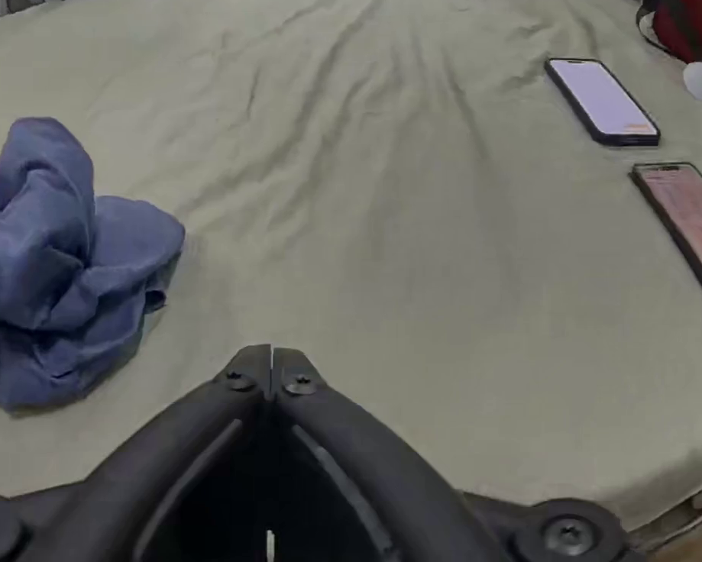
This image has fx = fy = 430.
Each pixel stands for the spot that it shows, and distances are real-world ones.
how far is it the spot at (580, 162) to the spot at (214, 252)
About 29.6 cm.
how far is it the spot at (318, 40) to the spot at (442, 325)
About 41.8 cm.
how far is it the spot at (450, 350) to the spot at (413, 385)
About 2.8 cm.
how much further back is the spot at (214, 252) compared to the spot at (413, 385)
About 5.1 cm.
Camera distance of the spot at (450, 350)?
About 23.0 cm.
